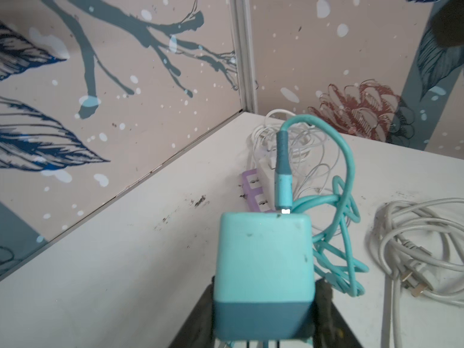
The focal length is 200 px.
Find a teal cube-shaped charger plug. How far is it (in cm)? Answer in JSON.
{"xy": [264, 290], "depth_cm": 7.8}
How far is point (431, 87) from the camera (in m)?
0.42
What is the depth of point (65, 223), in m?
0.35
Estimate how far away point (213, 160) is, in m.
0.45
